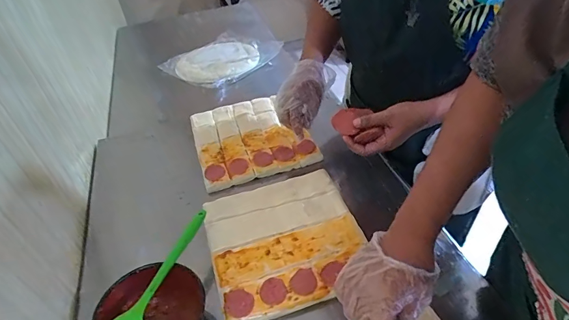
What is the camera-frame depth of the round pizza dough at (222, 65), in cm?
122.8
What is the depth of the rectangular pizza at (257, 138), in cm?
81.7
